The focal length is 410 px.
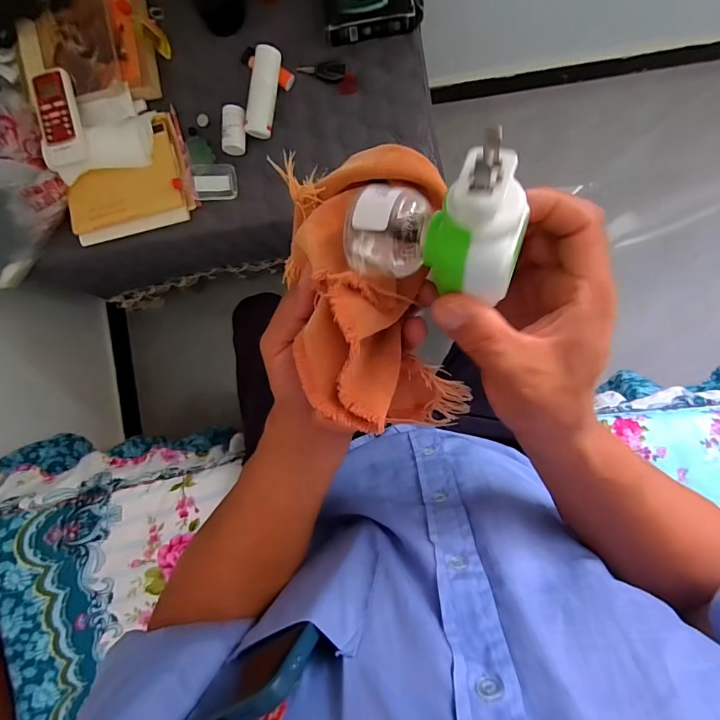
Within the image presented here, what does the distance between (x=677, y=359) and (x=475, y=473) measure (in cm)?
124.9

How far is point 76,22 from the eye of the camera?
1.957 ft

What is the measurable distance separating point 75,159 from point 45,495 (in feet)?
1.653

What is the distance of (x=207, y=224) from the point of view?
0.664 meters

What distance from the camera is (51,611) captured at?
2.051ft

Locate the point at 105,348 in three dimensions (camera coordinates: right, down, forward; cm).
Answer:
(-67.8, -3.0, 110.0)

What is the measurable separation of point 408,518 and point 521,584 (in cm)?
9.0

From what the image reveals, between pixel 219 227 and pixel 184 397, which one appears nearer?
pixel 219 227

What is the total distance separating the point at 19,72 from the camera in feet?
1.967

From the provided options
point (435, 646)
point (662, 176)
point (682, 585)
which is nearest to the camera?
point (435, 646)

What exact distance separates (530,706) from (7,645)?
79.7 cm

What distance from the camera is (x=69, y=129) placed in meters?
0.590

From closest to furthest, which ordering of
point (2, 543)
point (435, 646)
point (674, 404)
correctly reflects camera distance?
point (435, 646), point (2, 543), point (674, 404)

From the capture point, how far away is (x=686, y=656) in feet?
0.661

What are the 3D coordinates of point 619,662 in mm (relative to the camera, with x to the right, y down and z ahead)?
(126, 147, 200)

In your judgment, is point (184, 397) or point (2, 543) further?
point (184, 397)

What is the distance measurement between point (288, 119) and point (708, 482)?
32.68 inches

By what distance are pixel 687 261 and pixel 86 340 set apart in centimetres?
170.5

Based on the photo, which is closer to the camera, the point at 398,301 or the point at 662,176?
the point at 398,301

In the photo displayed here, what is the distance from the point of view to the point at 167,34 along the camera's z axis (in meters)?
0.632

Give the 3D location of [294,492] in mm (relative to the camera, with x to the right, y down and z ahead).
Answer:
(-48, 95, 298)

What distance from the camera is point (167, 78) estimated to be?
0.637 meters

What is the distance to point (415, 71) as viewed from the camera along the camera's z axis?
601 mm
